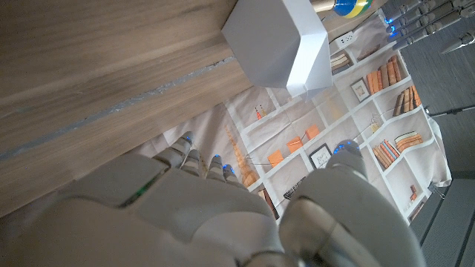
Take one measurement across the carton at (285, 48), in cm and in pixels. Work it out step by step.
True span ~ 11.9 cm
Opposite edges: (231, 48), (329, 48)
Span in pixels = 329 - 231 = 98 px
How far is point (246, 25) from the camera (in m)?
0.18
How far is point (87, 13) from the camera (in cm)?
11.3
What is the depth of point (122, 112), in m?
0.25
